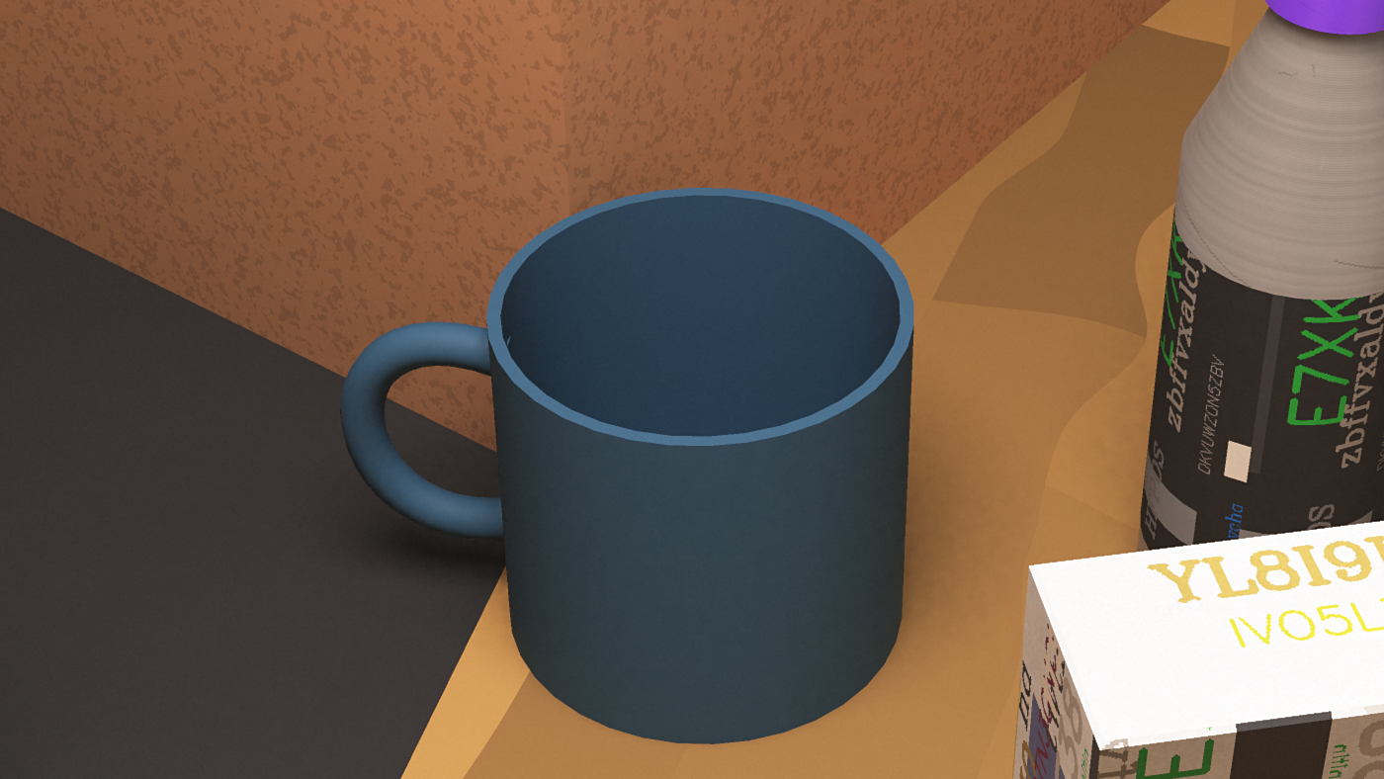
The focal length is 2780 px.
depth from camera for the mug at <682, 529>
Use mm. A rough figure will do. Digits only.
573
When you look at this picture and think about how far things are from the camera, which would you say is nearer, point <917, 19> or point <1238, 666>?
point <1238, 666>
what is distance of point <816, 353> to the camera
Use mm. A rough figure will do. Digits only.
644
